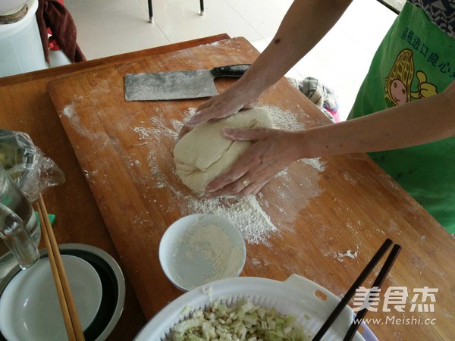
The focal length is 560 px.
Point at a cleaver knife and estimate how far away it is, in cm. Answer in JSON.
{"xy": [178, 82], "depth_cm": 131.6}
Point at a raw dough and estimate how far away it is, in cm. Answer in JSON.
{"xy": [214, 148], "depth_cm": 112.6}
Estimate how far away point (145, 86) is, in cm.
130.4
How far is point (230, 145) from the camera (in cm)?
113.0
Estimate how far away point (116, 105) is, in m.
1.266
